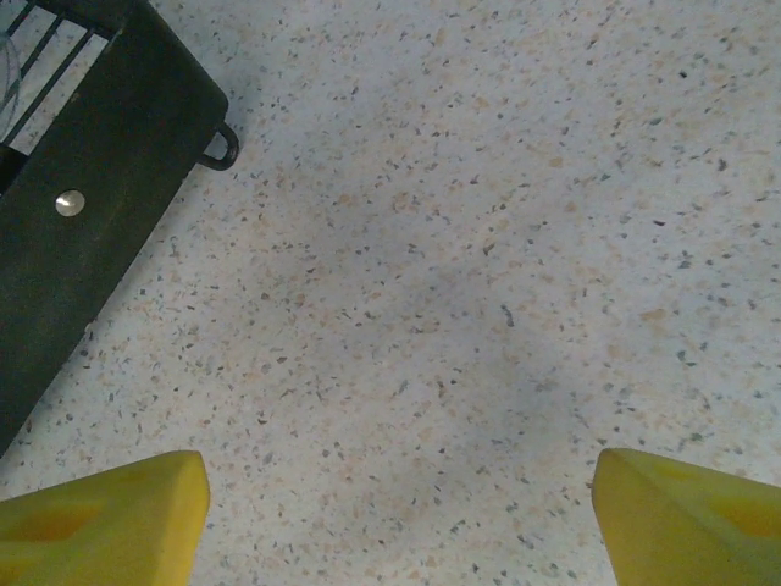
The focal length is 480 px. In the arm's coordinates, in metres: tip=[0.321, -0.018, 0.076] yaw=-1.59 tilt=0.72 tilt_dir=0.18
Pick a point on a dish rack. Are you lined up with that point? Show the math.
Dish rack: pixel (86, 198)
Going straight down, the gripper lands at: (434, 452)
Error right in the picture ~ -0.095 m
Error up in the picture ~ 0.075 m
Picture right, in the arm's axes = (cos(yaw), sin(yaw)) = (cos(-1.59), sin(-1.59)) = (-0.019, -1.000)
Picture up, in the arm's axes = (-sin(yaw), cos(yaw)) = (1.000, -0.019)
Move = error right * picture right + error up * picture up = -0.095 * (-0.019, -1.000) + 0.075 * (1.000, -0.019) = (0.077, 0.094) m
New position = tip + move = (0.321, -0.018) + (0.077, 0.094) = (0.398, 0.076) m
Distance to move = sqrt(0.077**2 + 0.094**2) = 0.122 m
Lined up (within 0.02 m)? 0.122 >= 0.02, so no
